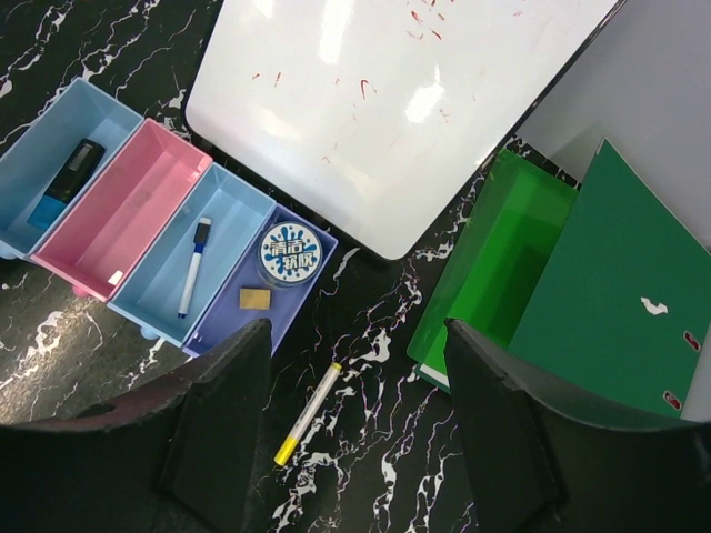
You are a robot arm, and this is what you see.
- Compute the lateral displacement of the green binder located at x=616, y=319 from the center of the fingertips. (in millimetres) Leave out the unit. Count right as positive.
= 281
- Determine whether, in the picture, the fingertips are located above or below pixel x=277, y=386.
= above
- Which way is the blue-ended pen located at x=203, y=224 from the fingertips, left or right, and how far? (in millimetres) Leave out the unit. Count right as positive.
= -166
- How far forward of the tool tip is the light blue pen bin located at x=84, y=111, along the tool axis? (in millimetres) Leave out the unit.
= 330
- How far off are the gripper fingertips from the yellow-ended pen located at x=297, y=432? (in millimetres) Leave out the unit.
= 363
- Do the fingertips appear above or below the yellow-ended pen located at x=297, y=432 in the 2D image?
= above
